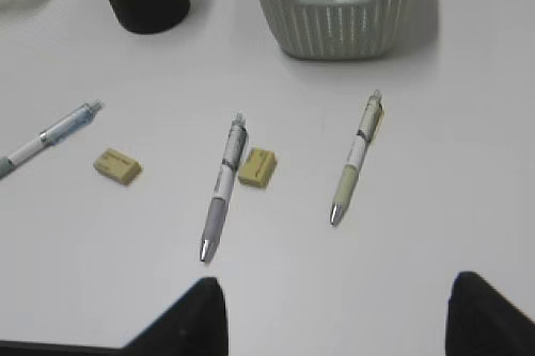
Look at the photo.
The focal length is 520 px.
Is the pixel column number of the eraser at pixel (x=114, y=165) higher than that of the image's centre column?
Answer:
no
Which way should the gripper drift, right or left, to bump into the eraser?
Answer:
left
